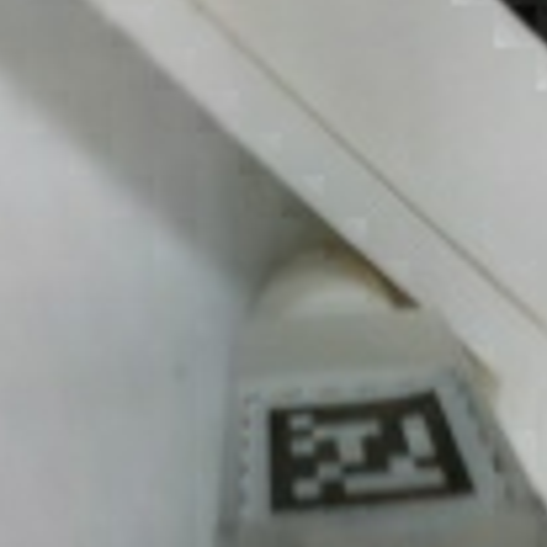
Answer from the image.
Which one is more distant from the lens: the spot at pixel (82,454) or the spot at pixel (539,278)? the spot at pixel (82,454)
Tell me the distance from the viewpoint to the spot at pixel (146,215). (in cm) about 15.0 cm
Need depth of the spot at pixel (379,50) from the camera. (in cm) about 12.3 cm
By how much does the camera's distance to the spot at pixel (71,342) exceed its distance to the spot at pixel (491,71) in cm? about 2.8 cm
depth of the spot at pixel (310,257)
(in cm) about 14.5 cm
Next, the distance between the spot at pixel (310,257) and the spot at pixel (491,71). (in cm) about 3.7 cm
